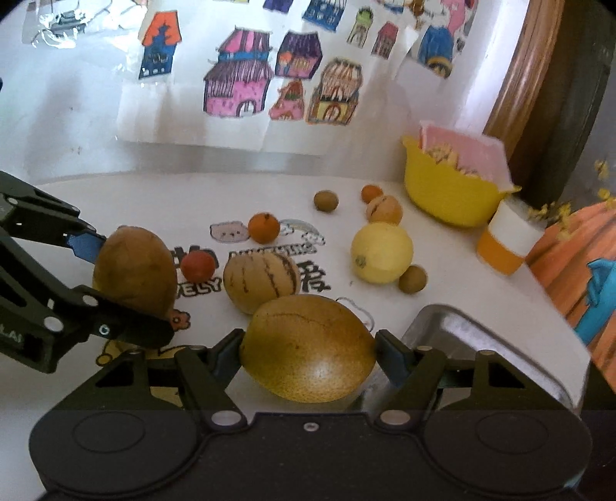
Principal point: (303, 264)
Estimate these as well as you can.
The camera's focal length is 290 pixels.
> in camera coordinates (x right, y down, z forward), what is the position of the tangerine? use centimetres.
(-4.1, -3.4, 24.9)
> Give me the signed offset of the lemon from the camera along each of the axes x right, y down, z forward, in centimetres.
(5.7, -1.1, 23.2)
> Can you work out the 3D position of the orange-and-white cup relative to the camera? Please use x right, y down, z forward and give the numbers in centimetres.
(27.1, -3.4, 33.8)
